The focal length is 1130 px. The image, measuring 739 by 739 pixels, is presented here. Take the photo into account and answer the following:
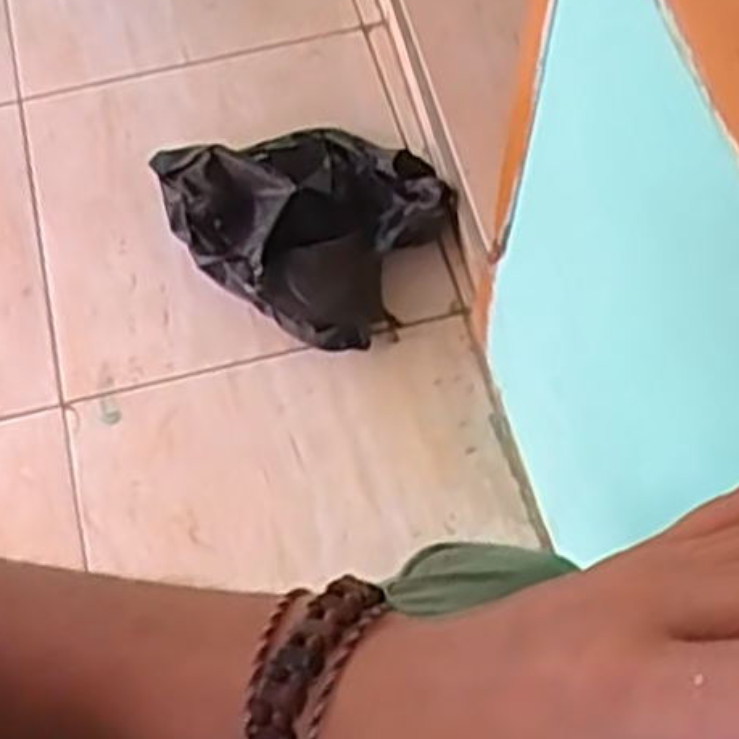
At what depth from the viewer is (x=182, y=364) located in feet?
3.560

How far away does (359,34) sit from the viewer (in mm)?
1348

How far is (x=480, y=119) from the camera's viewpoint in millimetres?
1140

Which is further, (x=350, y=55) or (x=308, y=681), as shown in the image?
(x=350, y=55)

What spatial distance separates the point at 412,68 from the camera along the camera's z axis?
4.311 feet

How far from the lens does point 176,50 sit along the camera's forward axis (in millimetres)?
1366

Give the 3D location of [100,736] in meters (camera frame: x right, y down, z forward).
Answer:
(-0.068, 0.092, 0.282)

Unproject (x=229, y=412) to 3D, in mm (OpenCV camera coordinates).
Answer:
(-131, 40, 1054)

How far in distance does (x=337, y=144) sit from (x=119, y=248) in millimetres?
251

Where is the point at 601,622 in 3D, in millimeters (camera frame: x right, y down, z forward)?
(44, 48, 218)

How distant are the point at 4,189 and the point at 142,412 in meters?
0.325

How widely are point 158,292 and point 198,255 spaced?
0.058m

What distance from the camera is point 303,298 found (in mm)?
1074

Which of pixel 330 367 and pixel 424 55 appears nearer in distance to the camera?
pixel 330 367

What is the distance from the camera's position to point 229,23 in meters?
1.370

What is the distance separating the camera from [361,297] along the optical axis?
1088 millimetres

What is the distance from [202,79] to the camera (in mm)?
1300

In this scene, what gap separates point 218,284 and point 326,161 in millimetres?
174

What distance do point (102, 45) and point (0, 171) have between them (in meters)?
0.225

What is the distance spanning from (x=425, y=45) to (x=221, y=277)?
0.382 meters

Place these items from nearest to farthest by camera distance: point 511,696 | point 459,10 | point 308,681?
1. point 511,696
2. point 308,681
3. point 459,10

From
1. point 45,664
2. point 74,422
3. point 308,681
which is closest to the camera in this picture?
point 308,681

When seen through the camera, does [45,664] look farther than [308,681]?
Yes
